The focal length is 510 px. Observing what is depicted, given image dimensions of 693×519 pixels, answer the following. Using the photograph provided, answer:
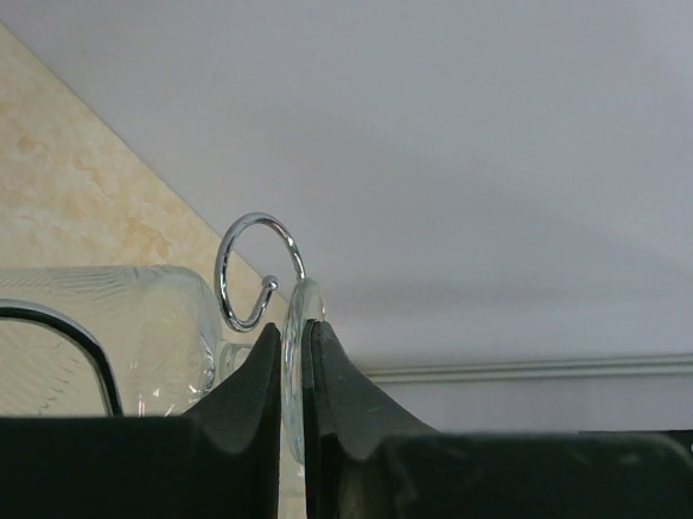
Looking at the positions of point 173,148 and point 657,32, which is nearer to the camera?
point 657,32

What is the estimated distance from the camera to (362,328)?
3.305ft

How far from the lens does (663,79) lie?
481 mm

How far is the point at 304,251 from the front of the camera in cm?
77.4

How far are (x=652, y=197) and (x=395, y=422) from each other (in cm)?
64.7

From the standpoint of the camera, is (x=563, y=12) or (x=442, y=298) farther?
(x=442, y=298)

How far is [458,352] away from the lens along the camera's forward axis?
3.531 feet

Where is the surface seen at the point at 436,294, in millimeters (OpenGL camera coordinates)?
(146, -58, -864)

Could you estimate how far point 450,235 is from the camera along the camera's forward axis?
0.715 meters

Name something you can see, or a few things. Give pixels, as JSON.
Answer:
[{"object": "wine glass", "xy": [157, 337]}]

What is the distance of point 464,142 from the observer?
565 mm

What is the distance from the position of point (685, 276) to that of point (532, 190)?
31.5cm

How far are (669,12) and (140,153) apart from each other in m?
0.536

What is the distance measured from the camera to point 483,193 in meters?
0.635

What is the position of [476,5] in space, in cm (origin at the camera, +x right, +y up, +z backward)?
(10.5, 20.7, -42.8)

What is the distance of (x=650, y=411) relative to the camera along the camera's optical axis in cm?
98.1

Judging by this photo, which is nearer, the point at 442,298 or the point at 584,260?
the point at 584,260

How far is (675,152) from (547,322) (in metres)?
0.434
